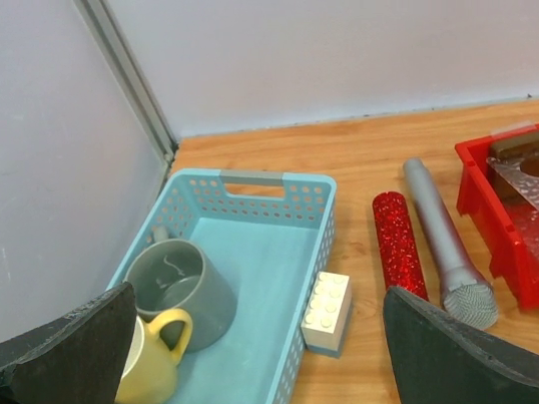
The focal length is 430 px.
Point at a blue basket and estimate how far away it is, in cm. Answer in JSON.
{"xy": [262, 236], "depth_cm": 55.5}
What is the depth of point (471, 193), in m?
0.468
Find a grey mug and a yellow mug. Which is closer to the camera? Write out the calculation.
Grey mug: at (174, 278), depth ≈ 48.6 cm
Yellow mug: at (150, 376), depth ≈ 39.7 cm
Compare the depths: 39.7 < 48.6
Answer: yellow mug
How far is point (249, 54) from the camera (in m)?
0.615
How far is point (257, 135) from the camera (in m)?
0.687
